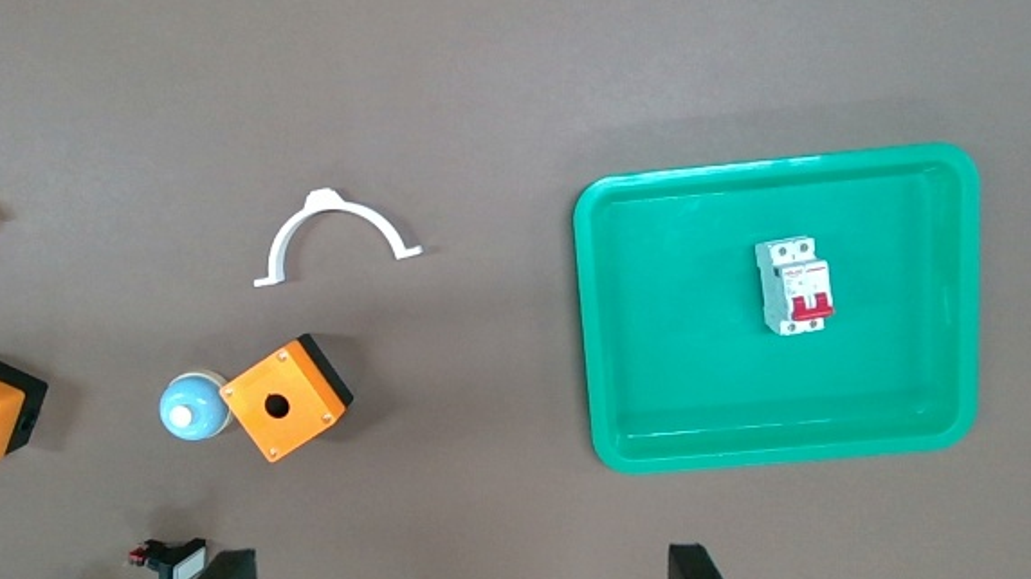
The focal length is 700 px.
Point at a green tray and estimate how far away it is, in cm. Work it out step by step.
Position in the image: (624, 392)
Edge pixels: (582, 327), (979, 292)
Size in pixels = √((979 − 582)² + (327 − 292)²) = 399 px
Physical size ≈ 33.2 cm
Depth = focal length × physical size ÷ size in pixels = 700 × 33.2 ÷ 399 = 58.2 cm
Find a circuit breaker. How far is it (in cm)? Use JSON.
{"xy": [792, 284], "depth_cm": 54.3}
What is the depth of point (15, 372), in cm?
65.0
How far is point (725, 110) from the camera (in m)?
0.588
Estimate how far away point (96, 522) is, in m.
0.683
